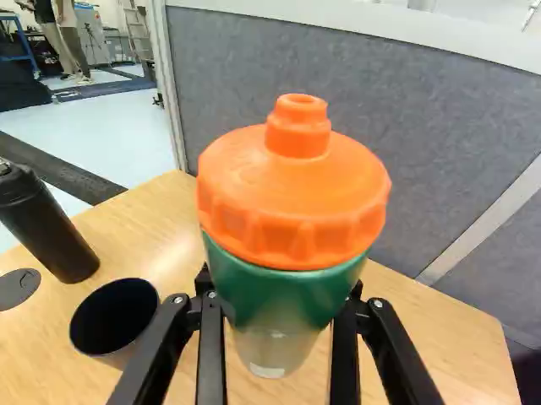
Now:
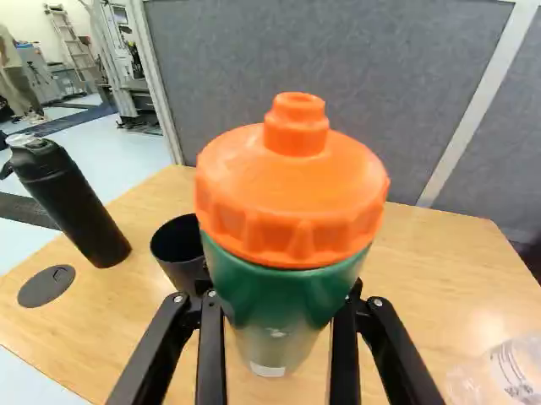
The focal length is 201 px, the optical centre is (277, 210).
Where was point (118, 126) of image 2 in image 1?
[154, 102]
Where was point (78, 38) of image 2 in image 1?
[136, 7]
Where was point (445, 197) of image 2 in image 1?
[453, 278]
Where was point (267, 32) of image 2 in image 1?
[286, 63]
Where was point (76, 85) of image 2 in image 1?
[126, 53]
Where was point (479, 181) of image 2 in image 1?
[495, 274]
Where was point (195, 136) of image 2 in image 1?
[201, 148]
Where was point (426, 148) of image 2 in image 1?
[441, 225]
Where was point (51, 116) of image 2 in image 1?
[97, 79]
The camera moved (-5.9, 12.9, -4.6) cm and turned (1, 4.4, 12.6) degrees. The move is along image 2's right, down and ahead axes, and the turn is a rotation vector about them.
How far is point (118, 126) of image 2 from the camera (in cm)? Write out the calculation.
Same point in image 1: (154, 102)
Lens distortion: small
Corrected for the turn = (154, 102) rotated by (-1, -4.4, -12.6) degrees = (111, 133)
Parallax in x = 111 - 118 = -7 px, too small to triangulate
Depth by eye ≈ 318.0 cm
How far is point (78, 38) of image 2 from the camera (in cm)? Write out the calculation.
Same point in image 1: (136, 7)
Lens distortion: too large to triangulate
Depth by eye ≈ 475.9 cm
